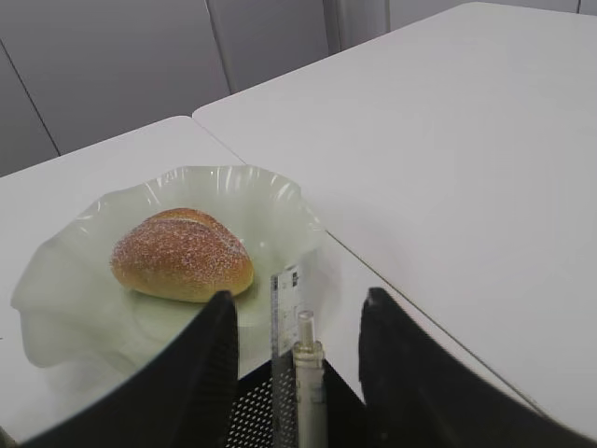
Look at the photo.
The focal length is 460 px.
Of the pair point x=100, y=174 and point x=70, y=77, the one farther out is point x=70, y=77.
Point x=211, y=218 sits 14 in from the camera.
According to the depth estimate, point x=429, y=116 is 22 in from the camera.
